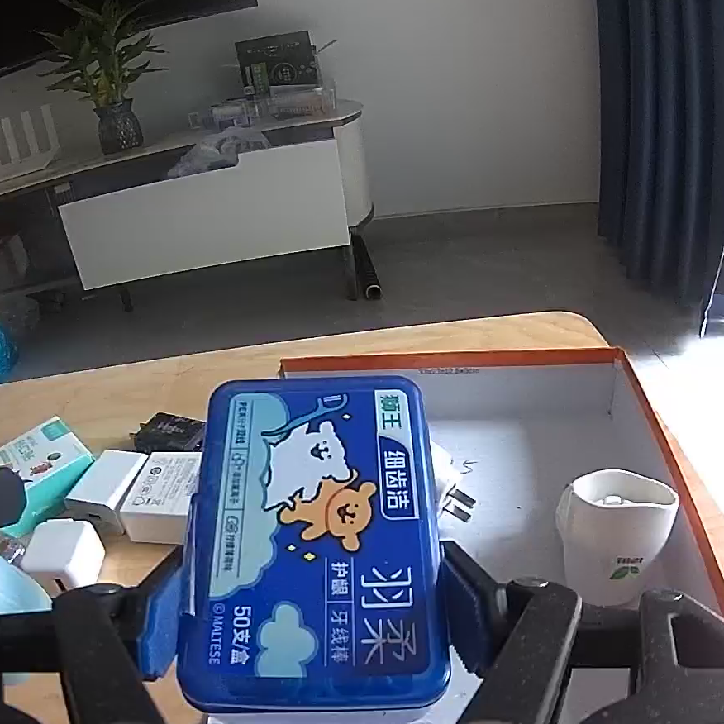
Which one is less deep in the scene, the blue floss-pick box or the orange-edged cardboard tray? -> The blue floss-pick box
Estimate the blue floss-pick box's real width, not how big it looks in the image. Report lengths in cm. Round it. -> Approximately 5 cm
What is the true 3D distance from the orange-edged cardboard tray near (629, 401) to the blue floss-pick box near (316, 541), in cm? Round it. -> Approximately 29 cm
